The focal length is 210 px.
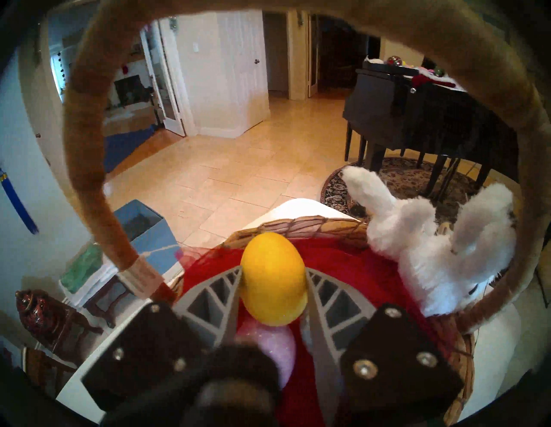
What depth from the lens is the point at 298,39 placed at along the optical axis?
11.492 feet

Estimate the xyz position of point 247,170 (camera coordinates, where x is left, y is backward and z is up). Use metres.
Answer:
(0.288, -2.174, 0.444)

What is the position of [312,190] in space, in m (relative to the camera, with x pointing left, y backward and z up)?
(-0.333, -1.850, 0.201)

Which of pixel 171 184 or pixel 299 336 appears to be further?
pixel 171 184

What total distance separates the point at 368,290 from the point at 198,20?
312.8 centimetres

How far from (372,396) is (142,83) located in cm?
507.6

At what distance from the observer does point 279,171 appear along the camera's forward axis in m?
2.114

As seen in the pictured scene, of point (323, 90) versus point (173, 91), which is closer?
point (173, 91)

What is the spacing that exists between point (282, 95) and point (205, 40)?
2440 millimetres

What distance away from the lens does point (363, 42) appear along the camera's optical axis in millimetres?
3485

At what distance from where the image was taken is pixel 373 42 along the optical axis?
10.840ft

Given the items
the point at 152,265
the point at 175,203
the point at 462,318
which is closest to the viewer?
the point at 462,318

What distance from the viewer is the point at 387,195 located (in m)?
0.153

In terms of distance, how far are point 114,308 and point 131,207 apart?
62.1 cm

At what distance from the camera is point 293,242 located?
0.203 metres

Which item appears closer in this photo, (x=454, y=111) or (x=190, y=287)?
(x=190, y=287)

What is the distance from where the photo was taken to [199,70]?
2449mm

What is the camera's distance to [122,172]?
237.1 centimetres

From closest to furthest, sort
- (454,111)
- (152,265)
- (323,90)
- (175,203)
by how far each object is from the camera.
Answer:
(454,111) < (152,265) < (175,203) < (323,90)

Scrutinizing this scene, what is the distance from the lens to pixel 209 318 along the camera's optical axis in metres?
0.089

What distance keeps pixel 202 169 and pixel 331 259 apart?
229.0 centimetres

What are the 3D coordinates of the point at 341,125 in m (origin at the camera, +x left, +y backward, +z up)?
(-0.999, -3.047, 1.310)

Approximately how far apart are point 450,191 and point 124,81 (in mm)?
5625
